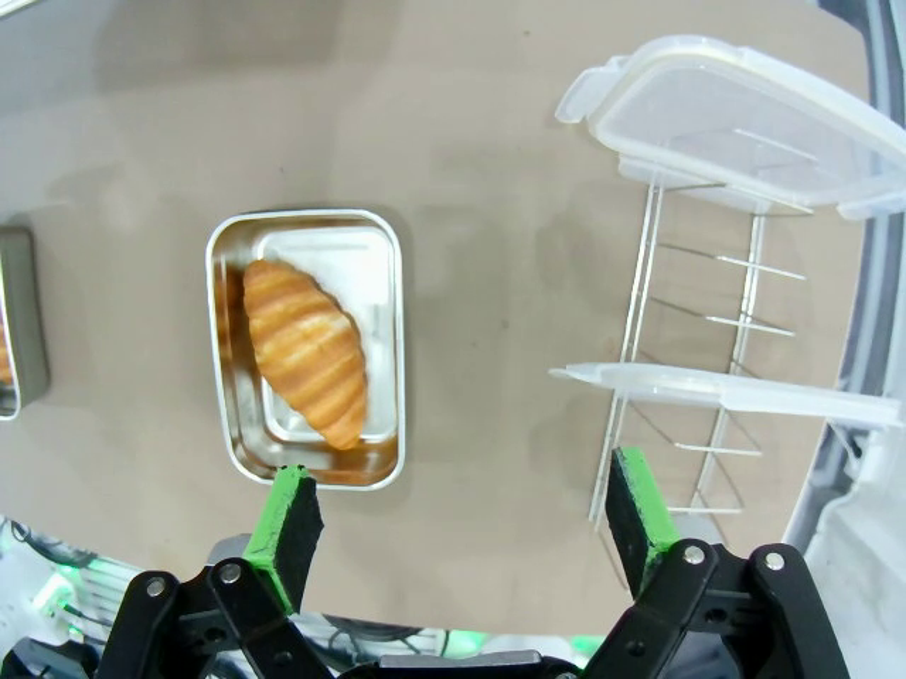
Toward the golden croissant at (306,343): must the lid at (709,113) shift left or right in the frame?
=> Left.
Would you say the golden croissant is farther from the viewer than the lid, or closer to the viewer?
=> Farther.
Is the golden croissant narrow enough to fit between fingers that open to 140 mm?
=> Yes.
